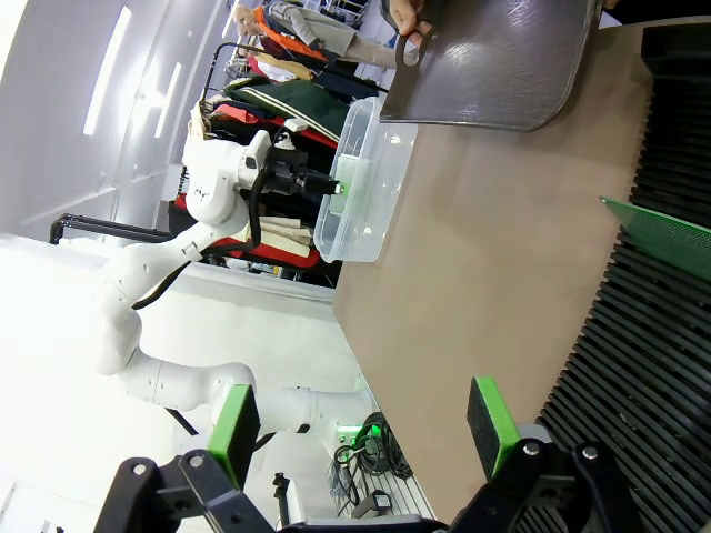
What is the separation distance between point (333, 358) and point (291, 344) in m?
0.245

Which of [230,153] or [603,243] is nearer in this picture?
[603,243]

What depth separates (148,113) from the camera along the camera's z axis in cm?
402.3

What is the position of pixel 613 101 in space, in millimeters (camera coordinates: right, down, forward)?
(239, -161, 294)

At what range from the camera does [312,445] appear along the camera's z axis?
196.6 centimetres

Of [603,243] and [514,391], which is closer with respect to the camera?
[603,243]

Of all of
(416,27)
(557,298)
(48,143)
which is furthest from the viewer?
(48,143)

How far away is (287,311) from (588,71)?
183.9 cm

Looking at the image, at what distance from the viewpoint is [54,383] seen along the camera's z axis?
1777mm

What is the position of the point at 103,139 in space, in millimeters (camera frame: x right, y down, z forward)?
(-2306, -1243, 3023)

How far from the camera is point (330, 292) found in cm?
240.4

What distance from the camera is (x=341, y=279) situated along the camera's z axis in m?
1.013

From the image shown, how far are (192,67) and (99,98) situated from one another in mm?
3145

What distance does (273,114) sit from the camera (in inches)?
67.57

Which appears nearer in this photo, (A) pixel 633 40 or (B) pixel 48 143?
(A) pixel 633 40

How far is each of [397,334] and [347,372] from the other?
1.598 m

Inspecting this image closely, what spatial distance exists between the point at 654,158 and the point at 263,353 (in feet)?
6.538

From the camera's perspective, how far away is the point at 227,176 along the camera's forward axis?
707 mm

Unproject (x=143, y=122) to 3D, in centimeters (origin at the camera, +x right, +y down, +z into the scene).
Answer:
(-244.6, -175.9, 395.9)

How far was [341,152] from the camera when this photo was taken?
86.2 cm

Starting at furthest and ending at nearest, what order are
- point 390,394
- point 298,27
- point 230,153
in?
point 298,27 → point 230,153 → point 390,394

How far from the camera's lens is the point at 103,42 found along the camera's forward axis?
2346 mm

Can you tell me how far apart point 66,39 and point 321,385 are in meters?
2.822
